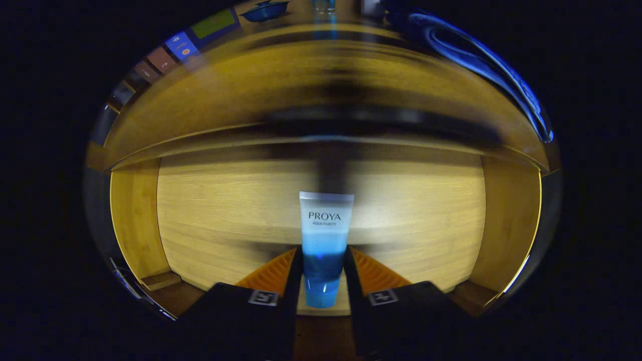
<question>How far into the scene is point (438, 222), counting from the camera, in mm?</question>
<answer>123 mm</answer>
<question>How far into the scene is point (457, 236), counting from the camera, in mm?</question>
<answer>122 mm</answer>
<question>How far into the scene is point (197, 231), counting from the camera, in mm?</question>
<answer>129 mm</answer>
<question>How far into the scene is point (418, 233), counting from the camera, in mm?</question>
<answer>123 mm</answer>
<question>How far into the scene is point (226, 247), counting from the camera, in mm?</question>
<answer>128 mm</answer>
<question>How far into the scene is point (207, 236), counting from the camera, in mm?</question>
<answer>129 mm</answer>
